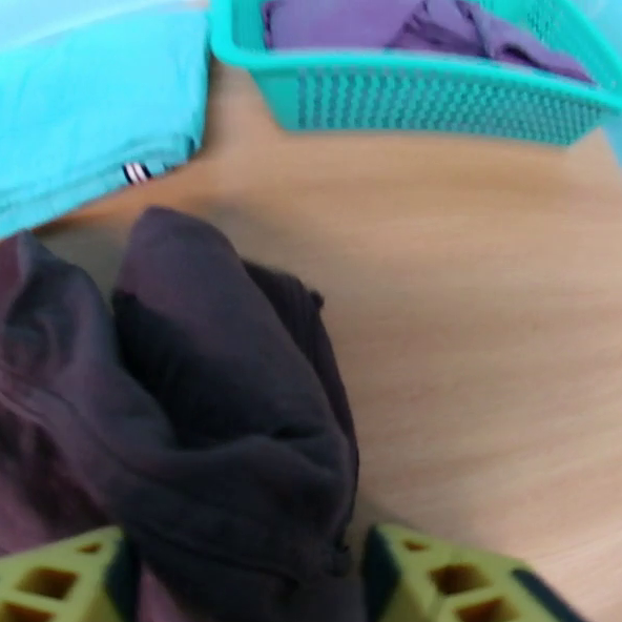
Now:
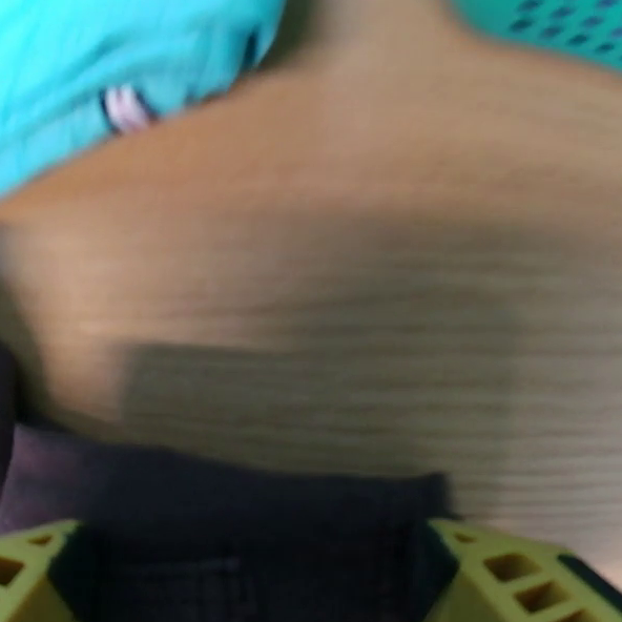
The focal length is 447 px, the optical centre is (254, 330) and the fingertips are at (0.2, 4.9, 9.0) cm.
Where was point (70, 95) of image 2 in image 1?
[113, 164]
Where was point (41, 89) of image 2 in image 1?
[93, 160]
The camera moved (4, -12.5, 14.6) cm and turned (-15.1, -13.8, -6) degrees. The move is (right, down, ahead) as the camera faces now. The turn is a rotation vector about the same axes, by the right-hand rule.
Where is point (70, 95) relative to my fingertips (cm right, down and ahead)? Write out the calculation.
Match in image 1: (113, 164)
Lens distortion: small
Corrected for the turn = (113, 164) rotated by (15.1, 13.8, 6) degrees = (240, 13)
Disparity in x = 240 - 70 = 170 px
Pixels from centre = 240 - 254 = -14 px
Depth = (focal length * move right - pixels from centre * move ahead) / disparity = (447 * 4 - (-14) * 14.6) / 170 = (1788 - (-204.4)) / 170 = 1992.4 / 170 = 11.7 cm
Right of the camera ~ -5.9 cm
Down from the camera ~ -7.5 cm
Offset = (right, down, depth) - fingertips = (-5.9, -7.5, 11.7) - (0.2, 4.9, 9.0) = (-6.1, -12.4, 2.7) cm
Would the fingertips close on that exact spot? no
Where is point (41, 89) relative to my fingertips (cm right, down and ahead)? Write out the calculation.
Match in image 1: (93, 160)
Lens distortion: small
Corrected for the turn = (93, 160) rotated by (15.1, 13.8, 6) degrees = (219, 8)
Disparity in x = 219 - 41 = 178 px
Pixels from centre = 219 - 254 = -35 px
Depth = (focal length * move right - pixels from centre * move ahead) / disparity = (447 * 4 - (-35) * 14.6) / 178 = (1788 - (-511)) / 178 = 2299 / 178 = 12.9 cm
Right of the camera ~ -7.8 cm
Down from the camera ~ -8.8 cm
Offset = (right, down, depth) - fingertips = (-7.8, -8.8, 12.9) - (0.2, 4.9, 9.0) = (-8.0, -13.7, 3.9) cm
Would the fingertips close on that exact spot? no
